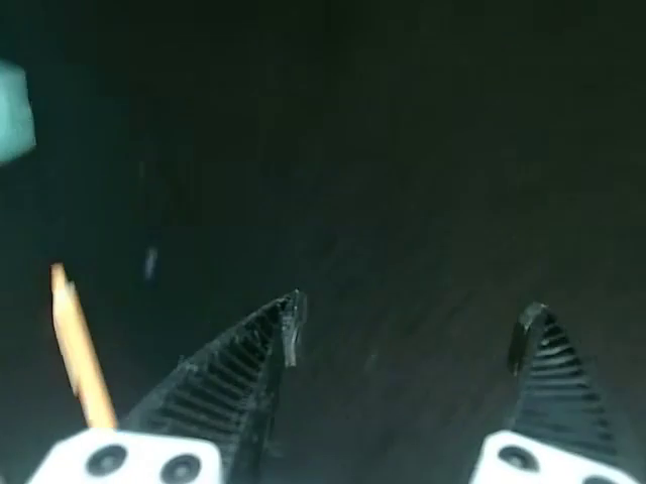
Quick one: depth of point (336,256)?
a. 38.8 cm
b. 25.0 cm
b
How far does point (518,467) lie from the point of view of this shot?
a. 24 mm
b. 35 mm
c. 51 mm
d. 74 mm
d
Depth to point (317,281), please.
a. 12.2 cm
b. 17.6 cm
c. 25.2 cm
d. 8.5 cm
c
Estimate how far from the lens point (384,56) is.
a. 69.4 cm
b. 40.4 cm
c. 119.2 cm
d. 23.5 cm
d
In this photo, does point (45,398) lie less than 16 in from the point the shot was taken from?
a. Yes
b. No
a
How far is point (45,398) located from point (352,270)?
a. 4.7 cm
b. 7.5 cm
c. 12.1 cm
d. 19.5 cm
d
